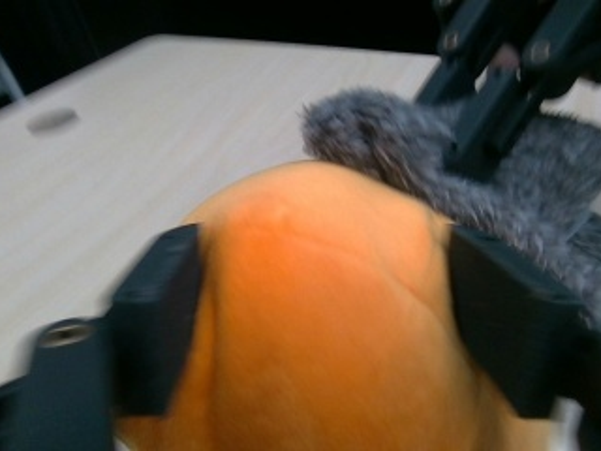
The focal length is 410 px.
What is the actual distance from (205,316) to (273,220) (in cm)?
2.6

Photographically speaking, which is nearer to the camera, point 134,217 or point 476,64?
point 476,64

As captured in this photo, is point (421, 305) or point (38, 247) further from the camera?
point (38, 247)

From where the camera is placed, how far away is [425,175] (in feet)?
0.388

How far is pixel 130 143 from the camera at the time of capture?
35.8 centimetres

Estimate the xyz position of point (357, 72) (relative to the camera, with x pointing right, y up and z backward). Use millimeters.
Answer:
(60, 160, -428)

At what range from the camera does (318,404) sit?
0.081 metres

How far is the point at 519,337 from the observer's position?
7.2 cm

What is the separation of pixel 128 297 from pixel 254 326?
1.09 inches

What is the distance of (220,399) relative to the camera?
3.34 inches

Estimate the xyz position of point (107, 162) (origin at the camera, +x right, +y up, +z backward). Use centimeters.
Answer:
(-16.2, 5.3, -33.8)

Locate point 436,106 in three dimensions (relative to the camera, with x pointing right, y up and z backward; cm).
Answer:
(4.5, 4.0, -13.8)

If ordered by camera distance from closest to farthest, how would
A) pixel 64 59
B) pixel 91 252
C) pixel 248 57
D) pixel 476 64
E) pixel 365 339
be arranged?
pixel 365 339 < pixel 476 64 < pixel 91 252 < pixel 248 57 < pixel 64 59

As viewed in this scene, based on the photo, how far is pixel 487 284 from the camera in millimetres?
82

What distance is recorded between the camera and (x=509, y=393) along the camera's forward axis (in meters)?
0.076

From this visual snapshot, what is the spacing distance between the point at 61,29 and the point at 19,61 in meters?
0.359

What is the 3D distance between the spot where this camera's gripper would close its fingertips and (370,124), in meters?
0.041

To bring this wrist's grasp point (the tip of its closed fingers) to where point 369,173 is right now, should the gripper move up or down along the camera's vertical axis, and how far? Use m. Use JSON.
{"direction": "up", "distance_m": 0.022}

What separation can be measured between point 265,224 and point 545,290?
0.179 ft

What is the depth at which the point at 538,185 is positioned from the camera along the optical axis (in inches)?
5.57

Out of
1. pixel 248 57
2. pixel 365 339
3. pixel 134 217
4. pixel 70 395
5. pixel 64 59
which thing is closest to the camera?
pixel 70 395

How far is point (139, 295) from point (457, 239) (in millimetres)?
70

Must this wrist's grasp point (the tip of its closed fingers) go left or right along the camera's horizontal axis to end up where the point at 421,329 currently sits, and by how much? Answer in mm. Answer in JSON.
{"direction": "right", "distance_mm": 20}

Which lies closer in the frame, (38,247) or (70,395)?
(70,395)

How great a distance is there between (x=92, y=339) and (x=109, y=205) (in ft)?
0.840

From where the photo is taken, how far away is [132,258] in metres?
0.250

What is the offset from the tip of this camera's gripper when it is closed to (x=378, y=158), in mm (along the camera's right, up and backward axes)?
(16, 27, -4)
